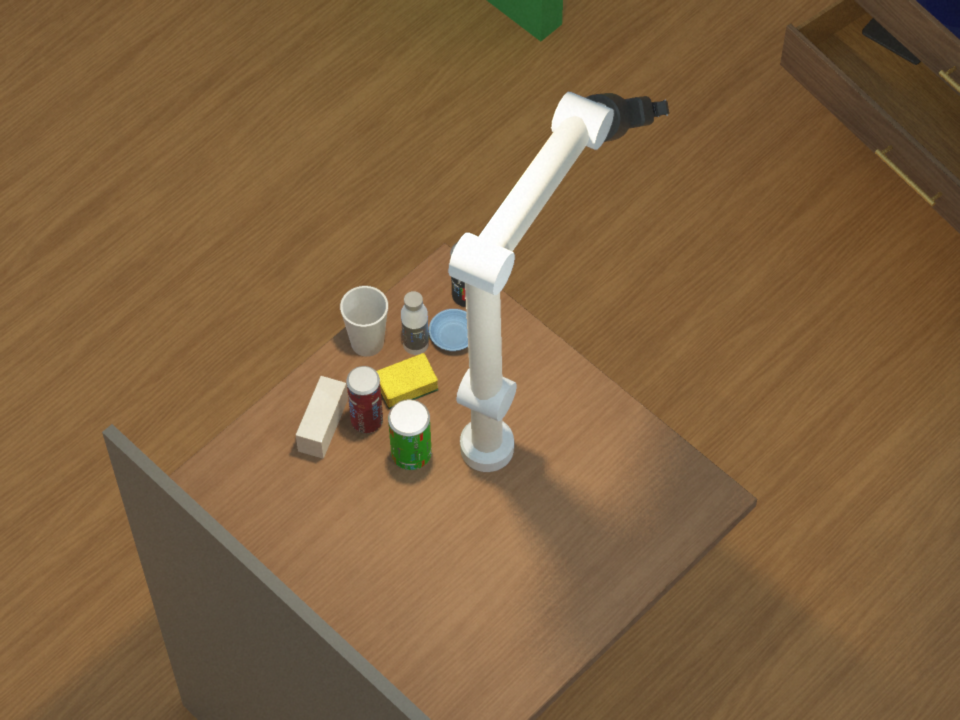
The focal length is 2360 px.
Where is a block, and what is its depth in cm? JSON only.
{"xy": [322, 417], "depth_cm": 380.5}
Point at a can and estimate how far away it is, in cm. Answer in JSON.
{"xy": [410, 434], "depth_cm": 371.5}
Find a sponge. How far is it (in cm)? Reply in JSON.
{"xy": [407, 380], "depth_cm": 386.2}
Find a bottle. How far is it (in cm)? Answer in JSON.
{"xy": [414, 324], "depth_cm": 384.7}
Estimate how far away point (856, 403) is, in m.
4.826
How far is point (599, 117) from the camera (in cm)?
351.8
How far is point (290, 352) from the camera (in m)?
4.898
